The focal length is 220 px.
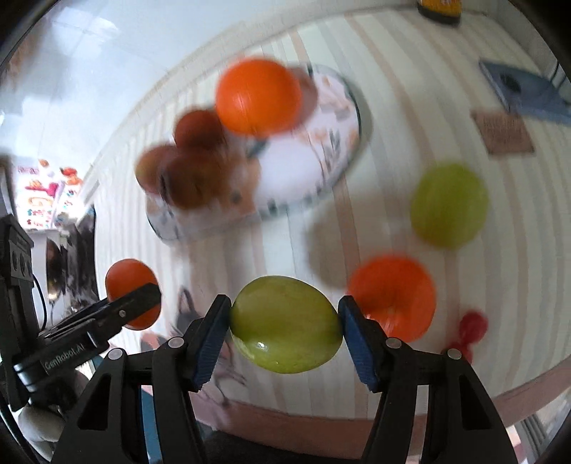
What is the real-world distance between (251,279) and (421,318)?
15.2cm

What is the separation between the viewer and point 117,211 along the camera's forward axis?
36.1 cm

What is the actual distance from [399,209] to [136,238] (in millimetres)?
377

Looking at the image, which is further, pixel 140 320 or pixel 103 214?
pixel 103 214

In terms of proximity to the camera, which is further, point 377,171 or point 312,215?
point 312,215

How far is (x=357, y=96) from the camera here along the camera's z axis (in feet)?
0.55

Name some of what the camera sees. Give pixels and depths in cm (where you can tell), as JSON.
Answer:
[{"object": "green fruit", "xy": [286, 324], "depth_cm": 9.1}, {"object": "brown card", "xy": [505, 132]}]

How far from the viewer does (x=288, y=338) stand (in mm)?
91

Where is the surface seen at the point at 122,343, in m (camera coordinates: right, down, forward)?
(-0.366, 0.228, 0.361)

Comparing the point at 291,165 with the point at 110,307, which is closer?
the point at 110,307

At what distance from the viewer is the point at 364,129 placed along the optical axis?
6.47 inches

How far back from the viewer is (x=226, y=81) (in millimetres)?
133

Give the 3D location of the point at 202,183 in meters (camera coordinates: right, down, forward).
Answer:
(-0.075, -0.054, 0.187)

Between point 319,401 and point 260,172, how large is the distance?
0.751ft

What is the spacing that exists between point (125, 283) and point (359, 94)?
25.8 cm

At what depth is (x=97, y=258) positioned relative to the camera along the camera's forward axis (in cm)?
42.5

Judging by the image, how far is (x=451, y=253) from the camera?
0.13 m

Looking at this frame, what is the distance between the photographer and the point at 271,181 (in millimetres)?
193
